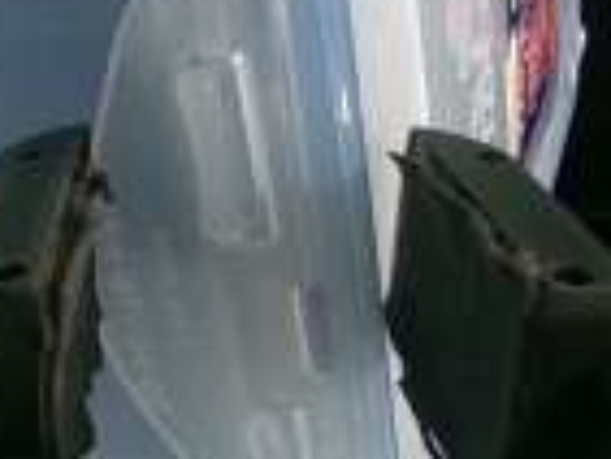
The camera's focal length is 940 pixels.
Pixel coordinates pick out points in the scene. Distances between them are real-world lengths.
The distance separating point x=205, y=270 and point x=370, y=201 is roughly 0.8 inches.
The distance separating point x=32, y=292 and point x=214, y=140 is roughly 1.2 inches.
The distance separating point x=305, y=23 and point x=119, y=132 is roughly 1.0 inches.
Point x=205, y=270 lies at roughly 4.3 inches from the camera.
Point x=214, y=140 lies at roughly 3.8 inches from the camera.
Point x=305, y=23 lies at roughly 3.5 inches from the camera.
